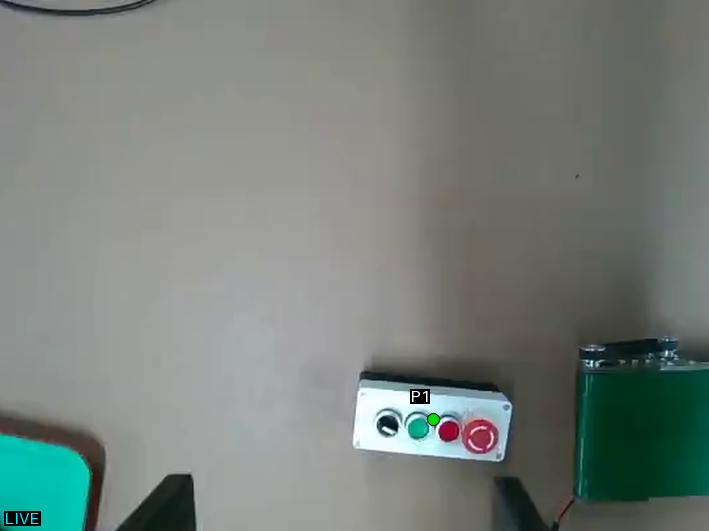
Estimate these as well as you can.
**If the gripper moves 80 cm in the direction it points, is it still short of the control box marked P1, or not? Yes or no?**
No.

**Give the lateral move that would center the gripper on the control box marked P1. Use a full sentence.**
The left-right offset of the control box marked P1 with respect to the end effector is 6.7 cm to the right.

